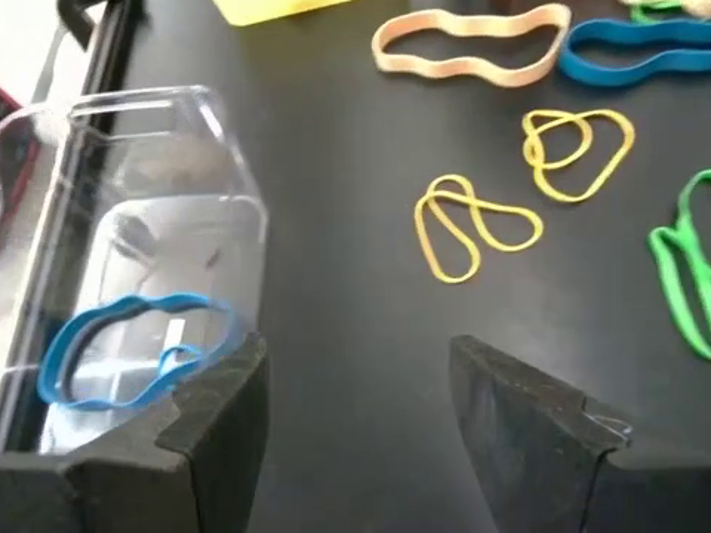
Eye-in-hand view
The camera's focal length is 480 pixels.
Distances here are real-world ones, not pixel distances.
Measured point to point, point (x=458, y=329) and point (x=696, y=265) are 14.3 cm apart.
In this image, point (x=94, y=80) is behind point (x=634, y=332) by roughly 14.0 cm.
The camera is separated from point (x=458, y=329) by 30.8 cm.
Seen from the camera, point (x=409, y=366) lies at a depth of 30.3 cm.
The depth of point (x=528, y=208) is 33.1 cm.
